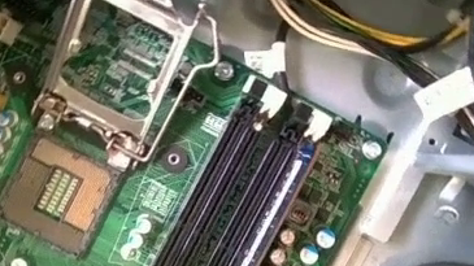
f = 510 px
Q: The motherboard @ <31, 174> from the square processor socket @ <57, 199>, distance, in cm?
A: 1.5 cm
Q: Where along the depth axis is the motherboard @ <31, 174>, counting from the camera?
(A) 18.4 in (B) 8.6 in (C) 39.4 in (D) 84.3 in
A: (B) 8.6 in
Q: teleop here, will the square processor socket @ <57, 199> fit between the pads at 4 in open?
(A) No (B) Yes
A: (B) Yes
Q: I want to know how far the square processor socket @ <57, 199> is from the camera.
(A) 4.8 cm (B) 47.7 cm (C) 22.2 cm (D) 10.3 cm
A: (C) 22.2 cm
